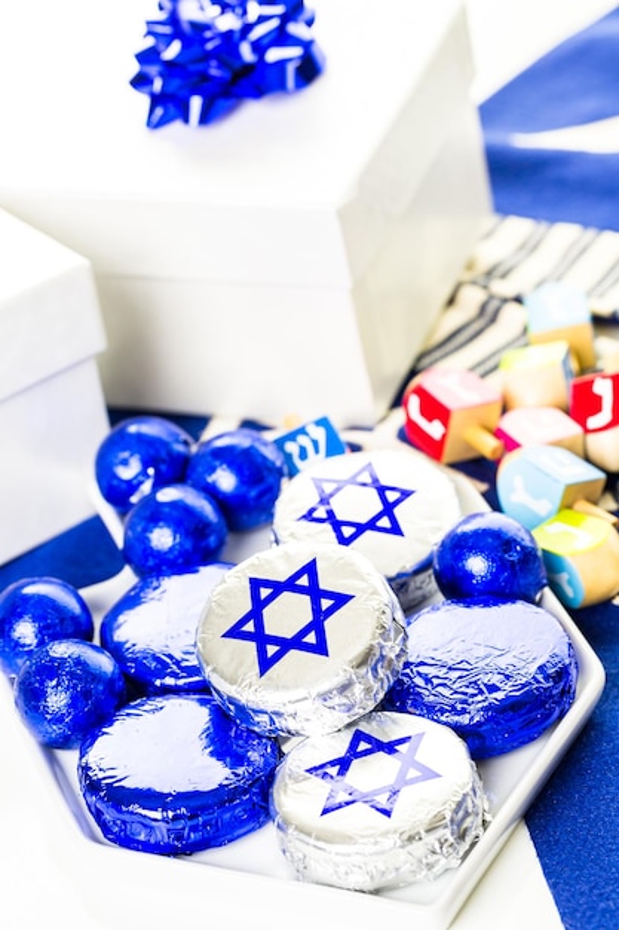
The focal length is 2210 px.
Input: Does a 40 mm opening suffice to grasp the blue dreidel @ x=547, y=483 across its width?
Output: Yep.
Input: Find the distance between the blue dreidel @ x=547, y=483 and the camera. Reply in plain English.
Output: About 625 mm from the camera.
